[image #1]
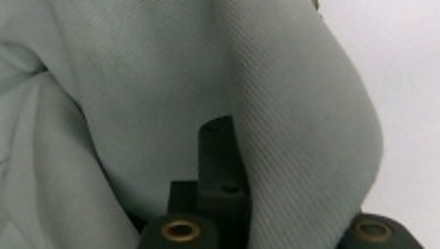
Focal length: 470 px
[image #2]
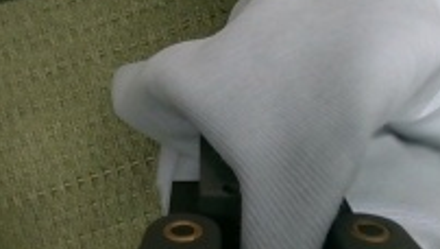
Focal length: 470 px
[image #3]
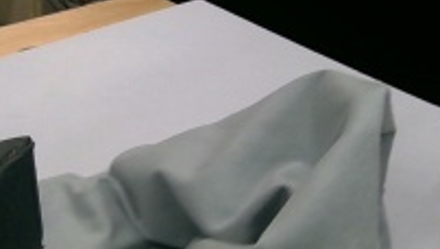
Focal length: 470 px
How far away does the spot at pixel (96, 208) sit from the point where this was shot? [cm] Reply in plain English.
That's 27.9 cm.

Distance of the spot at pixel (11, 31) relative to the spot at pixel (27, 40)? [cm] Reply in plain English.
Somewhere around 2.8 cm.

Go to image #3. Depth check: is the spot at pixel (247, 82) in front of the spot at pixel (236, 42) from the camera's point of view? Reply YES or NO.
YES

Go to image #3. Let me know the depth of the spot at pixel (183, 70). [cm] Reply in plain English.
Approximately 49.3 cm.

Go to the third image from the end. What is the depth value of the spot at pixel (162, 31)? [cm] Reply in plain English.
About 13.6 cm from the camera.

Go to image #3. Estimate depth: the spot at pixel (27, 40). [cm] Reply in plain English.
It's 51.7 cm away.

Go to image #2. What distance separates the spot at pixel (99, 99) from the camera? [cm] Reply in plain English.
About 41.0 cm.

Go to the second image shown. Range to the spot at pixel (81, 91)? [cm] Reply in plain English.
41.0 cm.

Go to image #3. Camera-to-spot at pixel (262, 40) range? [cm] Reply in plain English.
58.6 cm.

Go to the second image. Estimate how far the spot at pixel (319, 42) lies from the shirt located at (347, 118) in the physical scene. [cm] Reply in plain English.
It's about 1.8 cm.

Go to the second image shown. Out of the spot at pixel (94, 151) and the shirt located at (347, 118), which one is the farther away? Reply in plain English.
I'd go with the spot at pixel (94, 151).

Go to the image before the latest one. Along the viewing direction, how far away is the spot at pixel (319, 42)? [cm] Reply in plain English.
9.4 cm or so.

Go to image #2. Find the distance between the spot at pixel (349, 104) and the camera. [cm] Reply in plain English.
8.6 cm, roughly.

